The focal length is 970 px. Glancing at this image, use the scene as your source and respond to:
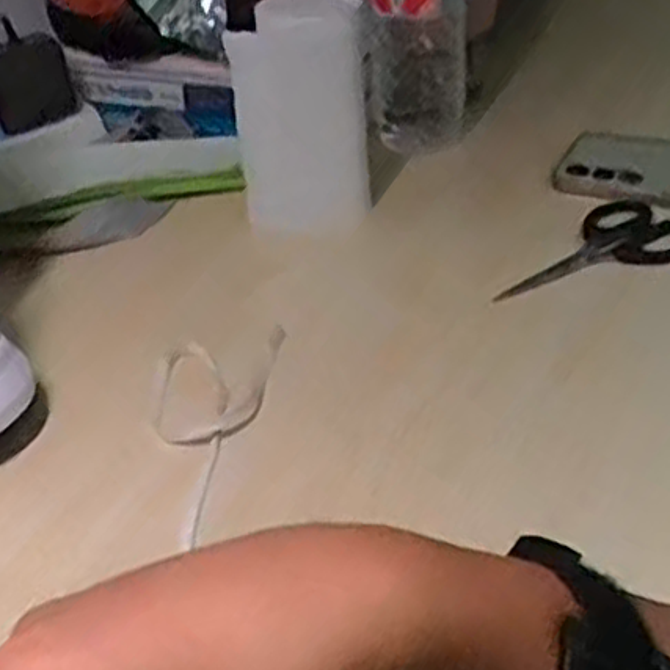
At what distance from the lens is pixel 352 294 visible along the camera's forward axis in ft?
1.850

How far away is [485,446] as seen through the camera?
525mm

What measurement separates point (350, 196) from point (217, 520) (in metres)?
0.264

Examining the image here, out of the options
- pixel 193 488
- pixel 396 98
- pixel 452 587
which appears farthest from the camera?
pixel 396 98

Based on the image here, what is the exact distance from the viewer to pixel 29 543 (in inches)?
17.40

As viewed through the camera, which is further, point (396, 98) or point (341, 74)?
point (396, 98)

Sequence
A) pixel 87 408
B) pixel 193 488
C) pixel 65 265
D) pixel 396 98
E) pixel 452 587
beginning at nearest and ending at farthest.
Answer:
pixel 452 587, pixel 193 488, pixel 87 408, pixel 65 265, pixel 396 98

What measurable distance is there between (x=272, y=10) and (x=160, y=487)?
0.305 metres

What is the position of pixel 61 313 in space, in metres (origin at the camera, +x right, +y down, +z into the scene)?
(-0.164, -0.013, 0.577)

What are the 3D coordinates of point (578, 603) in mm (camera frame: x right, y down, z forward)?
(64, 71, 264)

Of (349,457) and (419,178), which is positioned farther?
(419,178)

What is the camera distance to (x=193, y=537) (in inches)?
17.39

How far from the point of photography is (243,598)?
0.784 feet

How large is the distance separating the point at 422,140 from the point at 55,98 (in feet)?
0.950

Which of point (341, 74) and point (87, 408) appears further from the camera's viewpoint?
point (341, 74)

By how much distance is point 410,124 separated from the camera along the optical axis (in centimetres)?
73.5

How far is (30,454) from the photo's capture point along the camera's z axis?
1.609 feet

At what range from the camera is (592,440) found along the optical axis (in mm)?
548

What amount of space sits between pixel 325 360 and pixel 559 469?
0.450 ft

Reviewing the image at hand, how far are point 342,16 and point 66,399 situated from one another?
281 mm

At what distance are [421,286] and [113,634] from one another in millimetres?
340

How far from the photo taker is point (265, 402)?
0.500 metres

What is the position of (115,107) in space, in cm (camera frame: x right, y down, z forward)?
(-18.3, -19.0, 79.7)
